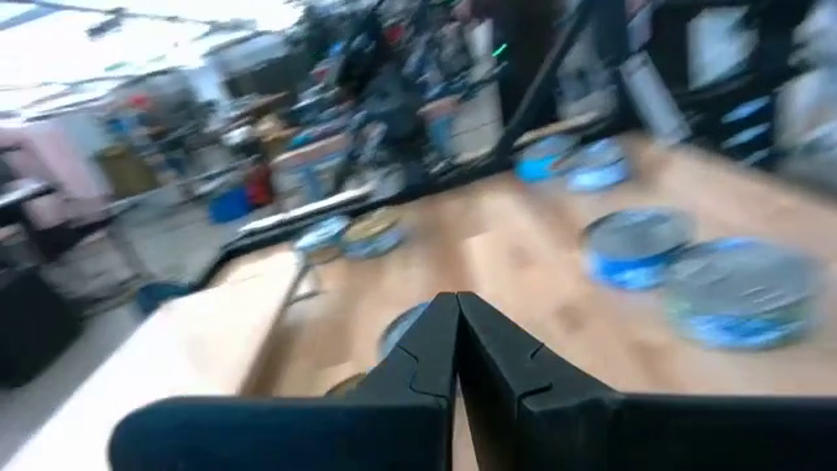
the blue-labelled albacore tuna tin at (x=742, y=281) left or right of hand:
right
the silver lid at (x=634, y=234) left or right of hand:
right
forward gripper travel left to the silver lid at (x=634, y=234) (centimetres):
25.0
forward gap from the gripper tips along the approach axis to the blue-labelled albacore tuna tin at (x=742, y=281) (centimetres):
15.3
